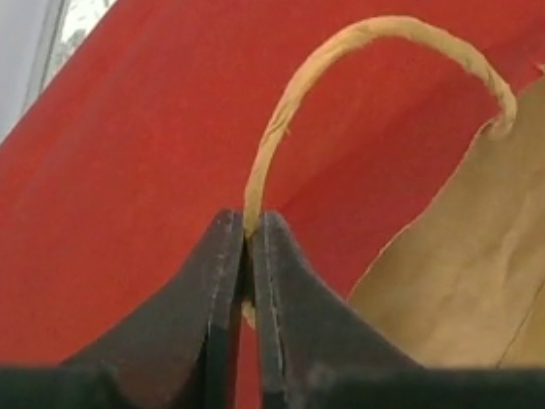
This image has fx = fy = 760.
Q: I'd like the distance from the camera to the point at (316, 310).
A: About 95 mm.
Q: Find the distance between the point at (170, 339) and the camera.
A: About 85 mm.
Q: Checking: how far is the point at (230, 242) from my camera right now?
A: About 122 mm.
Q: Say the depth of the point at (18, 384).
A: About 35 mm.
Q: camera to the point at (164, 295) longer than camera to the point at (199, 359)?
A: Yep.
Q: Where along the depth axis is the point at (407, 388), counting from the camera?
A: About 35 mm.
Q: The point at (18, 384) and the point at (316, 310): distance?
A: About 63 mm.
